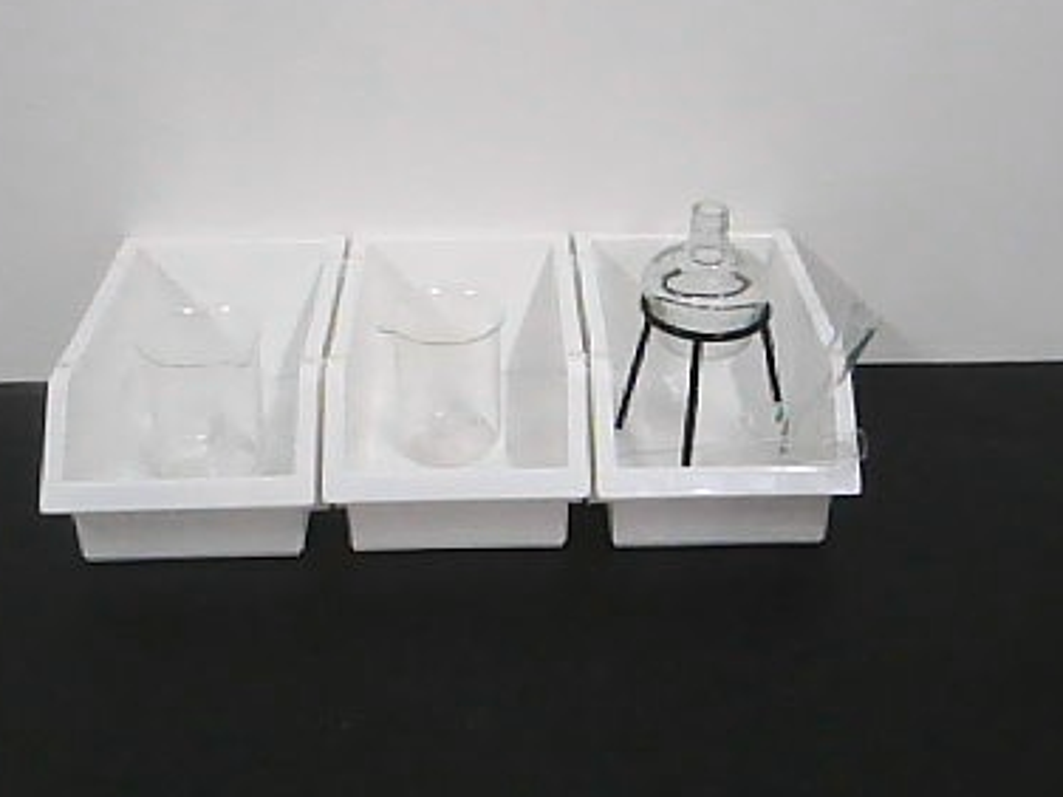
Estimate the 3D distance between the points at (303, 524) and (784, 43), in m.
0.443
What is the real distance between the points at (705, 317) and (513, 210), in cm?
18.4
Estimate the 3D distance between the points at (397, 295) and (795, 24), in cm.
33.4
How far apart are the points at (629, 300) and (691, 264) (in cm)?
15.8
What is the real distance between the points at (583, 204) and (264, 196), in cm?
22.4
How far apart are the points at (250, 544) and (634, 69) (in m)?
0.398
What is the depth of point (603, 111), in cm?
95.8
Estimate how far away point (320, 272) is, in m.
0.970
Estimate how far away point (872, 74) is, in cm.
95.0
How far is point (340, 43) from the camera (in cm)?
92.6
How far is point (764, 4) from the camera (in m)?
0.926
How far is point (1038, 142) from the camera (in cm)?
98.3
